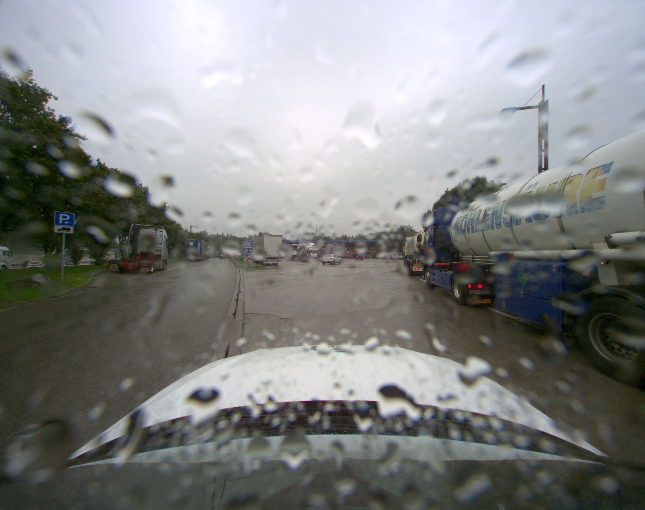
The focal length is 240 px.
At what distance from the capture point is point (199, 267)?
45611 mm

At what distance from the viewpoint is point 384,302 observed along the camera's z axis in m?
7.59

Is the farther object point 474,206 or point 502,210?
point 474,206

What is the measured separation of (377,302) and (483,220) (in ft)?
12.0

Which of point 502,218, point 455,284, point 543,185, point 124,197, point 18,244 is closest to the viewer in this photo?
point 543,185

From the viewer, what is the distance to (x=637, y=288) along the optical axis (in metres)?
3.34

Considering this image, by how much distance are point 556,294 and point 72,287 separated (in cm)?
1562

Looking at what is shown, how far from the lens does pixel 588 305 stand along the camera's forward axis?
3366 mm

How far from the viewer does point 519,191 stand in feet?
16.8

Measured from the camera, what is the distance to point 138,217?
23518mm

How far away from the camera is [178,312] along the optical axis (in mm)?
6298

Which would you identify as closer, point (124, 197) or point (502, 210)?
point (502, 210)

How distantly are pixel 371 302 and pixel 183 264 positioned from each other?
4634cm

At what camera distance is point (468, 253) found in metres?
7.79

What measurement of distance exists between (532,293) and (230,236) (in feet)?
108

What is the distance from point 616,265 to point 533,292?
1.23m

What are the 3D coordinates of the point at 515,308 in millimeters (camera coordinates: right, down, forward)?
(3812, 1102, 4875)

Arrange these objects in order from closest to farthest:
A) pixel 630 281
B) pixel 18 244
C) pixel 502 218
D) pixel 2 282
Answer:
1. pixel 630 281
2. pixel 502 218
3. pixel 18 244
4. pixel 2 282

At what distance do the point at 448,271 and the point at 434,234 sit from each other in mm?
2190

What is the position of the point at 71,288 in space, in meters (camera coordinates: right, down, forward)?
(-10.24, 1.37, 9.66)

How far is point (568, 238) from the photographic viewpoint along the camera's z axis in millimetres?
3931

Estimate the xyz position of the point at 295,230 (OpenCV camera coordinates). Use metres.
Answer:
(-4.24, -3.05, 32.20)
